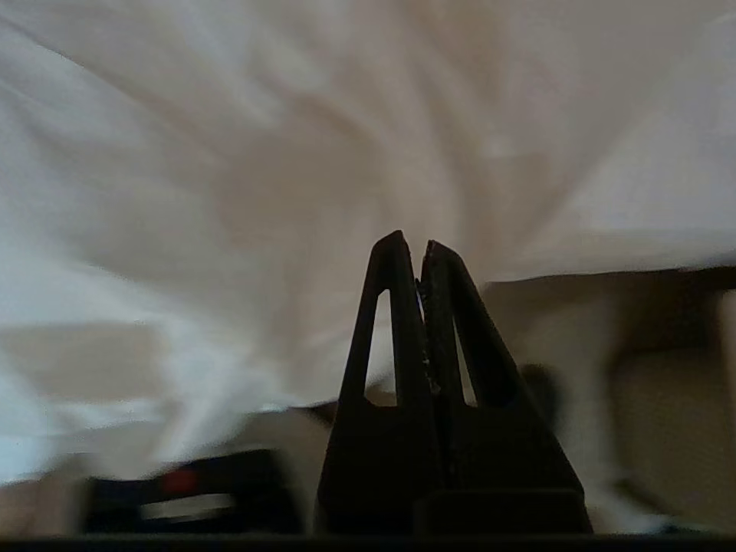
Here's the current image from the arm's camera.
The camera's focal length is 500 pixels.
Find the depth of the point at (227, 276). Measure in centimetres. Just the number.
33.9

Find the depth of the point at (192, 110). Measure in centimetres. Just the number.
32.6

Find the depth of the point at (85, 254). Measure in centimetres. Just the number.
32.8

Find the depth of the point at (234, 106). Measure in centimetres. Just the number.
32.7

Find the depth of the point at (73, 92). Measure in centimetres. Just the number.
31.9

